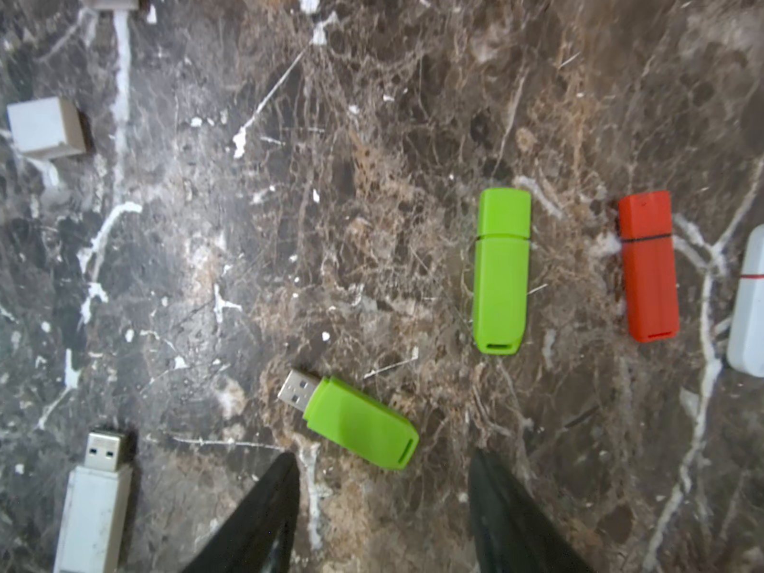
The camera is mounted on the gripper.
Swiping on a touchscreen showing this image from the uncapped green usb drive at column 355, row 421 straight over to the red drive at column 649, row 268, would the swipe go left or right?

right

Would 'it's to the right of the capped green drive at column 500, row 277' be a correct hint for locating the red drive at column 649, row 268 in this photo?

yes

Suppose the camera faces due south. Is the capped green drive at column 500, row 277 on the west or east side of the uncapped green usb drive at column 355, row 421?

west

